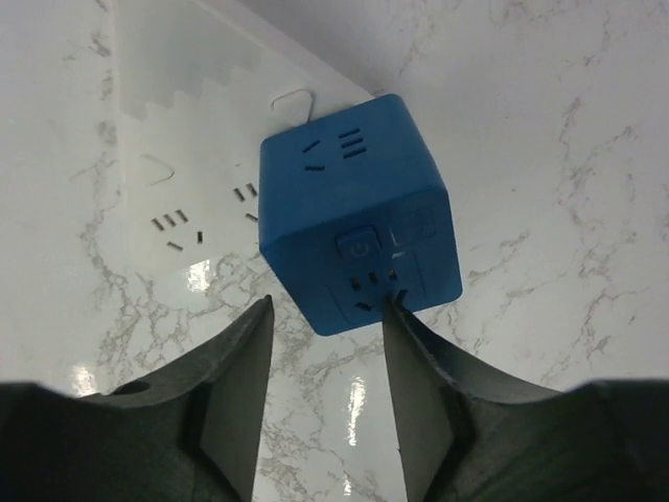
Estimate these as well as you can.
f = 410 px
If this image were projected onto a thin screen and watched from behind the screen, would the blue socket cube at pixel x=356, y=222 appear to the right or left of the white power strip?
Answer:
Left.
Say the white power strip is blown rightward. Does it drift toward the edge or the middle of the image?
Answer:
The middle.
